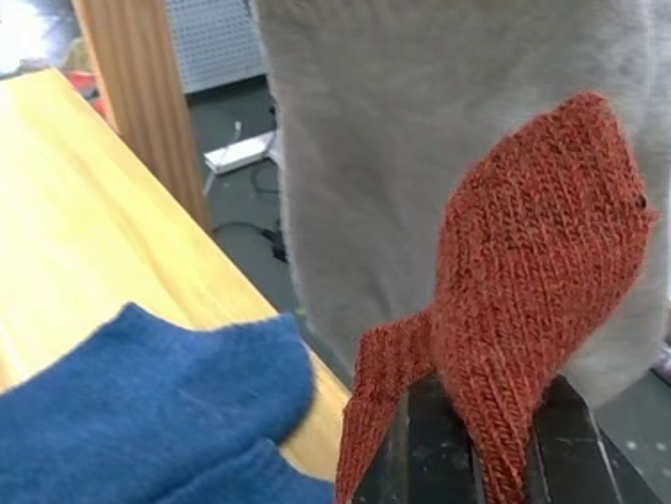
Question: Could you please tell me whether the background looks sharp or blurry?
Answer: Somewhat blurry

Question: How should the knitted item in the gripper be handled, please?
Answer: Hold it gently but securely so that the knit doesn't snag or stretch.

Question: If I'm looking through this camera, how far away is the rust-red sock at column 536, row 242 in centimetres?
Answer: 8

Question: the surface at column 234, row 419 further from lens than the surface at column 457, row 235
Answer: Yep

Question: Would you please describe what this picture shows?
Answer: A rust-red knitted item is held up by a dark gripper beside a light wooden table with blue fabric on it, with a large piece of grey fabric behind.

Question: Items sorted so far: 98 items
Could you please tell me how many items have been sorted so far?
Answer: So far, 98 items have been sorted.

